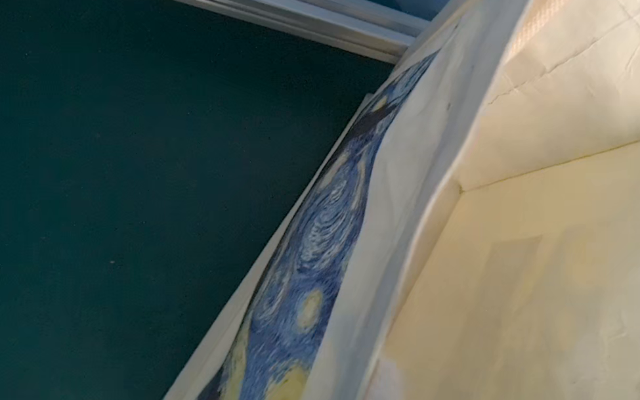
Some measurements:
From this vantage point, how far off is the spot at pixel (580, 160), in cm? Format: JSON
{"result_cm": 31.2}
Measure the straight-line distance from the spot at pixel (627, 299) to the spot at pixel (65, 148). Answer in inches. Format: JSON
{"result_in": 15.8}
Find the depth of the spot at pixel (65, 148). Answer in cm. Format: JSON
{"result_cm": 35.3}
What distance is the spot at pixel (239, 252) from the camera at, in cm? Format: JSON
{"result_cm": 37.9}
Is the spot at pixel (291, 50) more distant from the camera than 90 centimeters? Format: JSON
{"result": false}
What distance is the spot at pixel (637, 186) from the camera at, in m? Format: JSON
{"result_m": 0.263}
